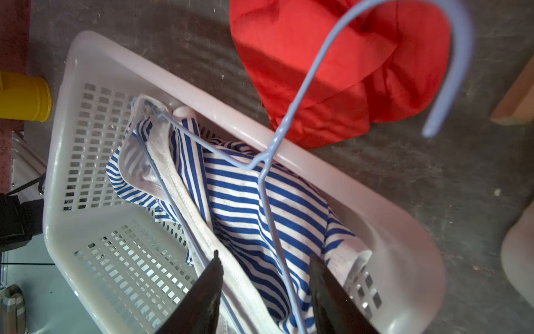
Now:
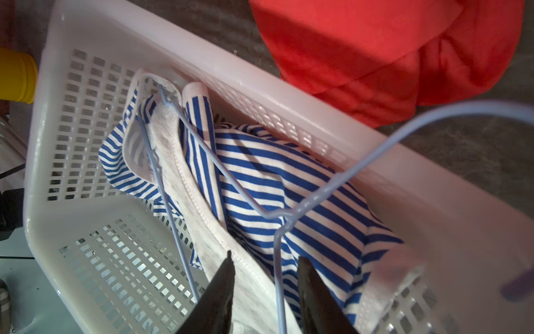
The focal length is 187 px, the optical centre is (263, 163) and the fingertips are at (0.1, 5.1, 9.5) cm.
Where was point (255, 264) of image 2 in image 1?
[235, 262]
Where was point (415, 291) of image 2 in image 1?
[361, 276]
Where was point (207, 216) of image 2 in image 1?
[197, 218]
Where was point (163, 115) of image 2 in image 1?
[158, 134]
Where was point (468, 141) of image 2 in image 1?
[416, 151]
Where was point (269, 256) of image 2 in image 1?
[252, 252]
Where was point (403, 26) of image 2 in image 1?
[347, 63]
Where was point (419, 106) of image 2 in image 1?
[372, 123]
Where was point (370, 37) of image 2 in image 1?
[324, 70]
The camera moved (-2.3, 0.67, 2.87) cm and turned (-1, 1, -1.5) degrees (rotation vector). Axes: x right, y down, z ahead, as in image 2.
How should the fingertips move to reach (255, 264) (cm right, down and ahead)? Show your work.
Same point in image 1: (235, 262)
Lens distortion: small
Corrected for the turn = (235, 262) rotated by (1, -1, 1.5) degrees = (229, 257)
Disparity in x = 229 - 255 = -26 px
Pixels from centre = 229 - 263 = -34 px
Depth = (focal length × move right - pixels from centre × move ahead) / disparity = (187 × (-2.3) - (-34) × 2.87) / (-26) = (-430.1 - (-97.58)) / (-26) = -332.52 / (-26) = 12.8 cm
Right of the camera ≈ -0.5 cm
Down from the camera ≈ 6.4 cm
Offset = (right, down, depth) - fingertips = (-0.5, 6.4, 12.8) - (0.1, 5.1, 9.5) = (-0.6, 1.3, 3.3) cm
Between the fingers? no
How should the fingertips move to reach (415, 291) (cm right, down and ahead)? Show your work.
Same point in image 1: (361, 276)
Lens distortion: small
Corrected for the turn = (361, 276) rotated by (1, -1, 1.5) degrees = (353, 273)
Disparity in x = 353 - 415 = -62 px
Pixels from centre = 353 - 263 = 90 px
Depth = (focal length × move right - pixels from centre × move ahead) / disparity = (187 × (-2.3) - 90 × 2.87) / (-62) = (-430.1 - 258.3) / (-62) = -688.4 / (-62) = 11.1 cm
Right of the camera ≈ 9.0 cm
Down from the camera ≈ 7.1 cm
Offset = (right, down, depth) - fingertips = (9.0, 7.1, 11.1) - (0.1, 5.1, 9.5) = (8.9, 2.0, 1.6) cm
Between the fingers? no
